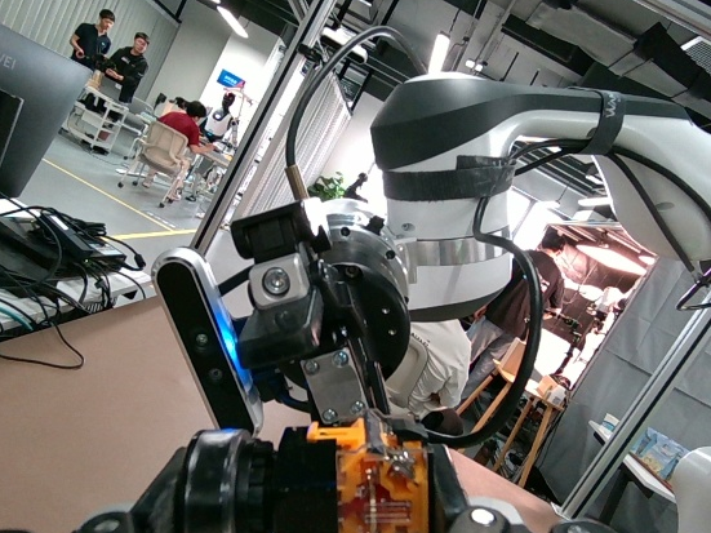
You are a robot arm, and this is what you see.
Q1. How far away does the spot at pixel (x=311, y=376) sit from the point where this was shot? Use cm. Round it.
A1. 25

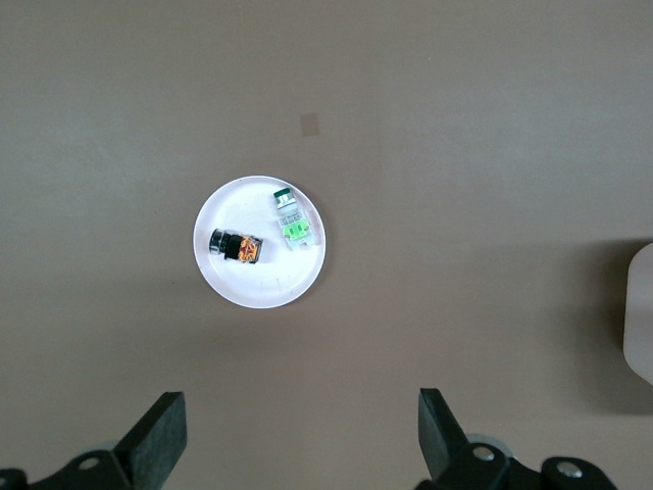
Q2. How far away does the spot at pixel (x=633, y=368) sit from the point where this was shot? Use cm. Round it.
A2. 54

